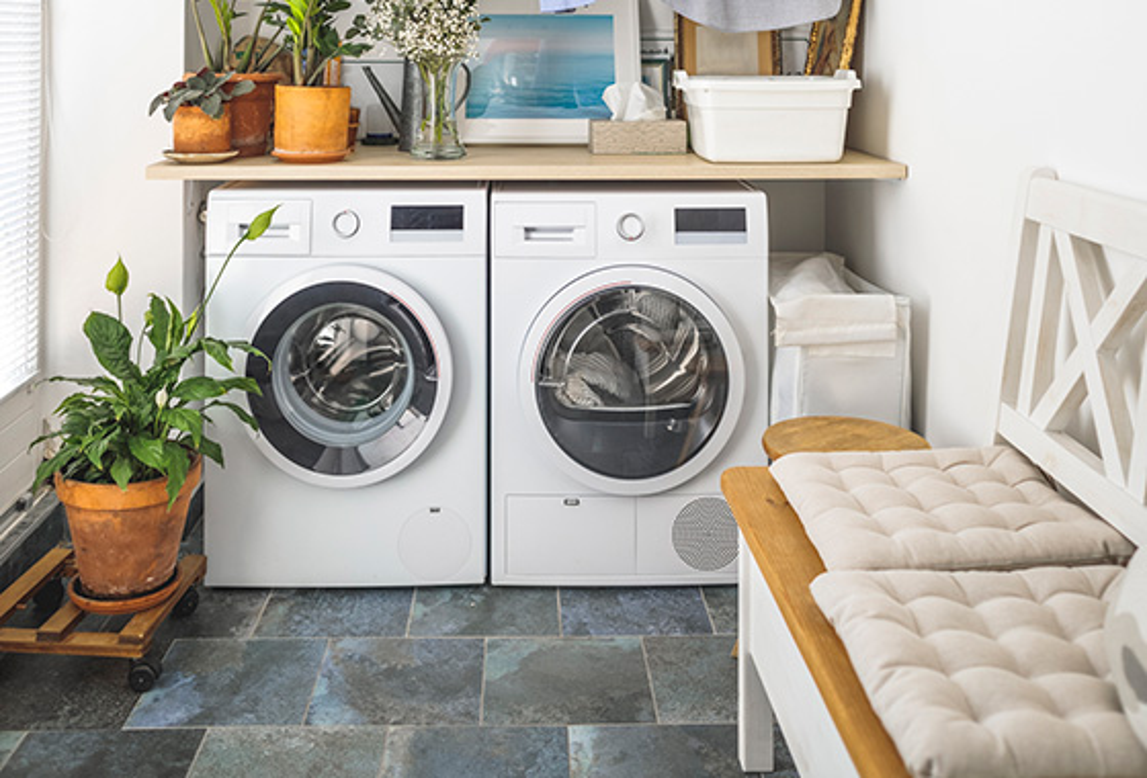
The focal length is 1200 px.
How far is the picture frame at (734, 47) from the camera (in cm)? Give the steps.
Edge pixels: (674, 44), (781, 46)
Physical size ≈ 29.5 cm
Size in the image = √((781 − 674)² + (46 − 44)²) = 107 px
Distance = focal length × physical size ÷ size in the image = 1200 × 29.5 ÷ 107 = 330.8 cm
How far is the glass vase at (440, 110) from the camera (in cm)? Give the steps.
Edge pixels: (442, 67), (436, 160)
Physical size ≈ 22.2 cm
Size in the image = √((442 − 436)² + (160 − 67)²) = 93 px
Distance = focal length × physical size ÷ size in the image = 1200 × 22.2 ÷ 93 = 286.5 cm
